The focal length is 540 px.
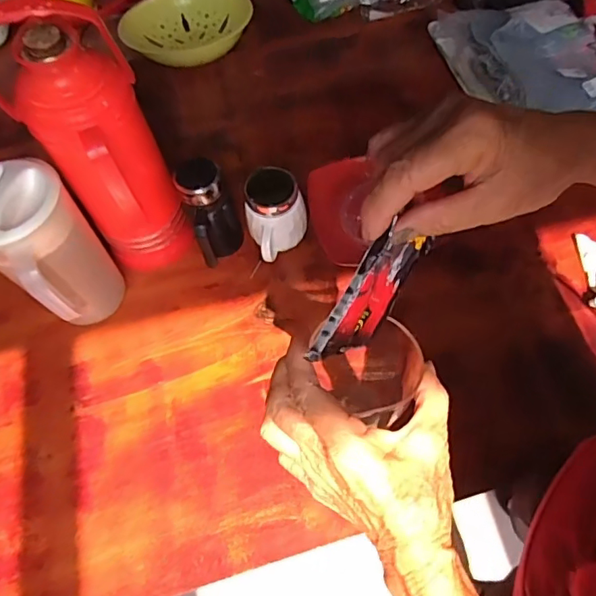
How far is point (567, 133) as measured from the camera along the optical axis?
264mm

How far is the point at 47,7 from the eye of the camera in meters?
0.523

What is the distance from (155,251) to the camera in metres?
0.824

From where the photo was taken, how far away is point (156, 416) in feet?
2.407

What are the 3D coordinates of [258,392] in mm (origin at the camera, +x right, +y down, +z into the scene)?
(-53, 131, 740)

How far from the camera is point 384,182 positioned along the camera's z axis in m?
0.262

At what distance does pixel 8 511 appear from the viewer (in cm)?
69.9

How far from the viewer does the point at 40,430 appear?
748 millimetres

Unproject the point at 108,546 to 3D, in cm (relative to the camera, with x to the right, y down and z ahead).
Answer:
(-22.9, 30.3, 66.1)

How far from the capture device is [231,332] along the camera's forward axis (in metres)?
0.783

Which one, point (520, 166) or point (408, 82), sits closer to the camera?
point (520, 166)

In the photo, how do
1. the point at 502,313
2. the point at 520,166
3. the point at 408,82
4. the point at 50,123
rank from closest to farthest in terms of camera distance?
1. the point at 520,166
2. the point at 50,123
3. the point at 502,313
4. the point at 408,82

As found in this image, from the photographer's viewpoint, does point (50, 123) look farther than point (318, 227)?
No

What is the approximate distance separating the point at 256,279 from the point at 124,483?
0.331m

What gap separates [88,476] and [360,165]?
1.925 feet

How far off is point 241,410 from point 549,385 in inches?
16.36

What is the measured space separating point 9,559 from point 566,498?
64.9 cm

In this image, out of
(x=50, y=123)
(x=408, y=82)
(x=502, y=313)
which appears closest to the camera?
(x=50, y=123)

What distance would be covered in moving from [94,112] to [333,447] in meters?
0.512

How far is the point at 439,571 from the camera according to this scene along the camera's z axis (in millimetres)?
270

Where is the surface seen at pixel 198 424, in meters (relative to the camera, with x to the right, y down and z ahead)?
(-0.132, 0.170, 0.726)

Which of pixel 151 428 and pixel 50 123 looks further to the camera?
pixel 151 428

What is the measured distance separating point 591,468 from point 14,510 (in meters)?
0.674
